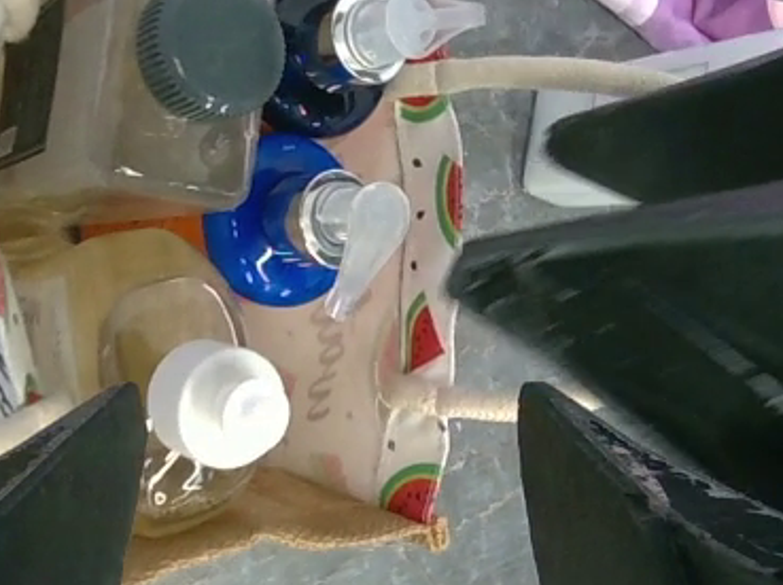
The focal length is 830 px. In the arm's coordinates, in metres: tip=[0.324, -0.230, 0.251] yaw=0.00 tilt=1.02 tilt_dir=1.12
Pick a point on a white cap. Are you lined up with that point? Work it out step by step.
White cap: at (215, 393)
Spot straight below the gripper: (182, 376)
Gap right in the picture ≈ 0.007 m
Gap up in the picture ≈ -0.005 m
Picture right, in the arm's axes = (cos(yaw), sin(yaw)) = (cos(0.00), sin(0.00)) = (1.000, 0.000)
Picture up, in the arm's axes = (-sin(yaw), cos(yaw)) = (0.000, 1.000)
Move = gap right * picture right + gap up * picture up = 0.007 * (1.000, 0.000) + (-0.005) * (0.000, 1.000) = (0.007, -0.005) m
Goal = tip + move = (0.324, -0.230) + (0.007, -0.005) = (0.331, -0.235) m
Length of the move = sqrt(0.007^2 + (-0.005)^2) = 0.009 m
Lined up (within 0.02 m)? 0.009 < 0.02, so yes
